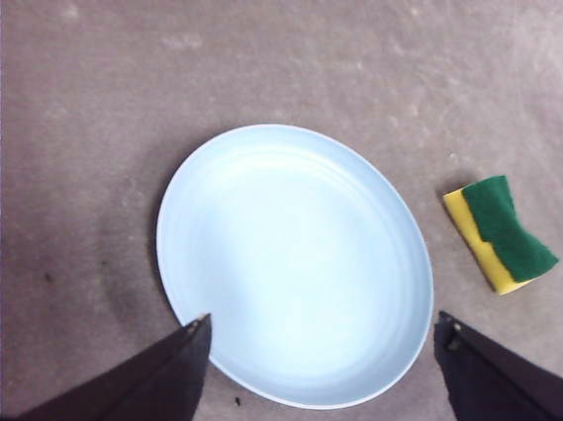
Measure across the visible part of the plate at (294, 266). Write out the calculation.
Physical size ~ 19.9 cm
Edges: (200, 147), (391, 385)
Size in pixels = sqrt((391 - 200)**2 + (385 - 147)**2) = 305 px
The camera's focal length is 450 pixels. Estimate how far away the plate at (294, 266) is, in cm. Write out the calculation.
Distance = focal length * physical size / size in pixels = 450 * 19.9 / 305 = 29.4 cm
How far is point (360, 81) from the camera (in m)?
0.45
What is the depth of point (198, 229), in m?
0.29
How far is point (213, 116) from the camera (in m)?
0.35
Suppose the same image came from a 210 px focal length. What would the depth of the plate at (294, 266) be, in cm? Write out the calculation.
Distance = focal length * physical size / size in pixels = 210 * 19.9 / 305 = 13.7 cm
